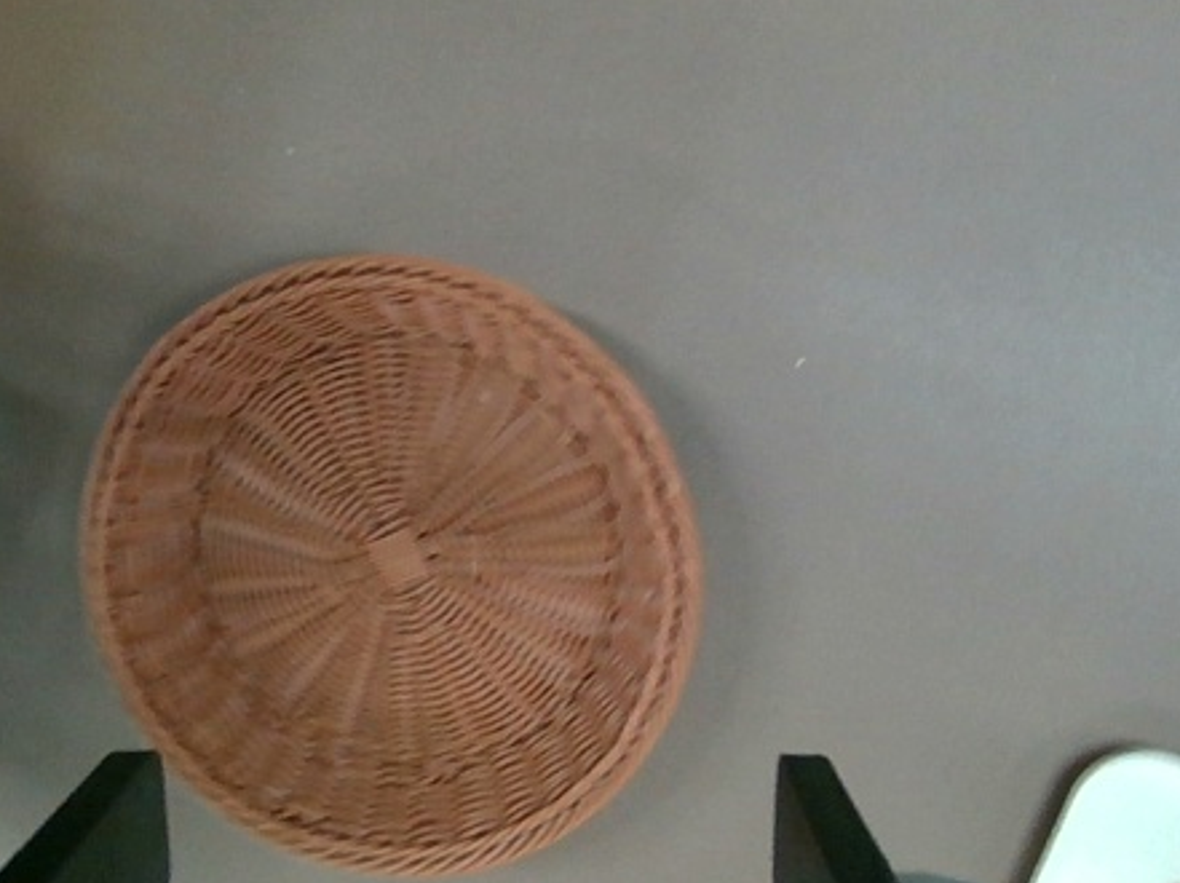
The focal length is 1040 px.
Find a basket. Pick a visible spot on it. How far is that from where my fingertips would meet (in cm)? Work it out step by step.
Where the fingertips would meet: pixel (478, 769), depth ≈ 16.3 cm
Basket: pixel (397, 568), depth ≈ 51.3 cm
Forward = object depth − fingertip depth = 51.3 − 16.3 = 35.0 cm
Right of the fingertips ≈ -6.6 cm
Down from the fingertips ≈ 1.3 cm
Total distance = √(forward² + right² + down²) = √(35.0² + (-6.6)² + 1.3²) = 35.6 cm
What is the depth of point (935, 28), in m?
0.459
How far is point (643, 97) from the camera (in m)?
0.481
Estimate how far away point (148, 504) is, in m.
0.510
